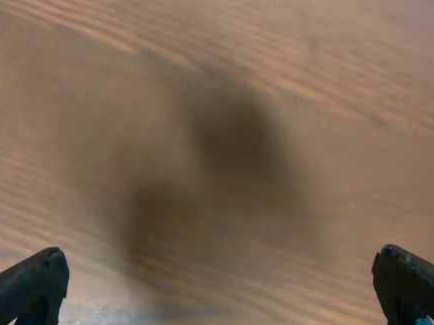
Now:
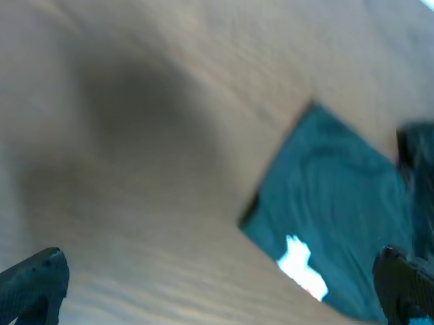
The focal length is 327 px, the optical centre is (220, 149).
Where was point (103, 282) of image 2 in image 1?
[249, 282]
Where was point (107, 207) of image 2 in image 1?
[244, 217]
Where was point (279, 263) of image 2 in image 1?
hidden
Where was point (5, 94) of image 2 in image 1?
[157, 134]
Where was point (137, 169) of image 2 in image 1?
[264, 182]
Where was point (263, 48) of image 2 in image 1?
[363, 57]
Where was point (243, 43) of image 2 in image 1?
[342, 57]
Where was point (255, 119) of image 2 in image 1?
[367, 125]
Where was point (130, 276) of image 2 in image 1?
[271, 277]
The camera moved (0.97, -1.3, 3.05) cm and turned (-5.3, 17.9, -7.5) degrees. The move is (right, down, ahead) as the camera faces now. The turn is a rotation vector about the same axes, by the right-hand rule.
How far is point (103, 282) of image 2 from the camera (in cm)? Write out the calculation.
Match in image 1: (249, 282)
Lens distortion: small
Corrected for the turn = (249, 282) rotated by (5.3, -17.9, 7.5) degrees = (131, 247)
Parallax in y = 247 - 282 = -35 px
Pixels from centre = 247 - 149 = 98 px
Depth = (focal length · move down - pixels from centre · move ahead) / parallax = (327 · (-1.3) - 98 · 3.05) / (-35) = (-425.1 - 298.9) / (-35) = -724 / (-35) = 20.7 cm
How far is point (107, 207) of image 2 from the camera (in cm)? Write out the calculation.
Match in image 1: (244, 217)
Lens distortion: small
Corrected for the turn = (244, 217) rotated by (5.3, -17.9, 7.5) degrees = (134, 183)
Parallax in x = 134 - 107 = 27 px
Pixels from centre = 134 - 220 = -86 px
Depth = (focal length · move right - pixels from centre · move ahead) / parallax = (327 · 0.97 - (-86) · 3.05) / 27 = (317.19 - (-262.3)) / 27 = 579.49 / 27 = 21.5 cm
